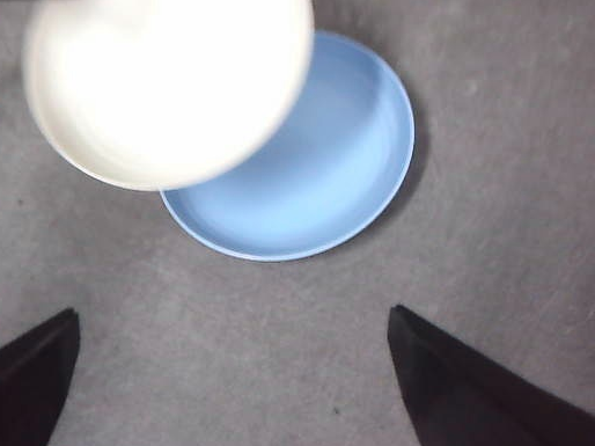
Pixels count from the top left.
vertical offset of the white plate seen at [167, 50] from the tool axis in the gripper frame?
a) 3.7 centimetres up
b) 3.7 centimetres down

a)

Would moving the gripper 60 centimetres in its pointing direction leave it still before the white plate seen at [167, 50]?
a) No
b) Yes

a)

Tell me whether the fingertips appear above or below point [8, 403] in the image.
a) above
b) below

a)

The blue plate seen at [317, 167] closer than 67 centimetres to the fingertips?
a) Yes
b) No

a)

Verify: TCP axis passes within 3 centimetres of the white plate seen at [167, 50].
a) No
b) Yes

a)

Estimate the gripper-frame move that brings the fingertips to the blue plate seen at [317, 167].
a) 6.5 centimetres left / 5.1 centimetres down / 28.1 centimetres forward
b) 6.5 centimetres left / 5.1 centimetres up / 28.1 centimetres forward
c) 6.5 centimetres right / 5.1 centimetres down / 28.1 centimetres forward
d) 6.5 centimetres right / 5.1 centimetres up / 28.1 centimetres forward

c)

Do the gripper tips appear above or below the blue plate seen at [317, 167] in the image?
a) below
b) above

a)

